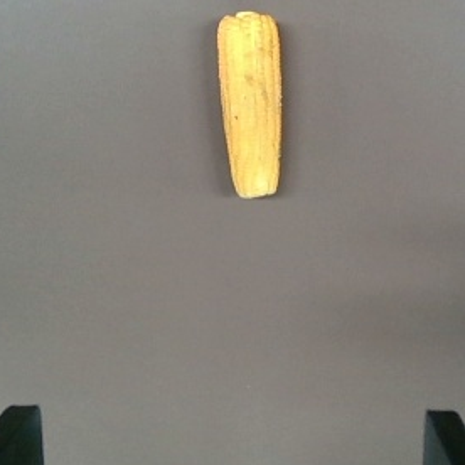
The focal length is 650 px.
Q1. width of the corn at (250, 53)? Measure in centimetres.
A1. approximately 4.7 cm

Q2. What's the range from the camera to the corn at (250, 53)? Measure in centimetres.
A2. approximately 52.3 cm

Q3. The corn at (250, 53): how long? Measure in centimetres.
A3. approximately 15.1 cm

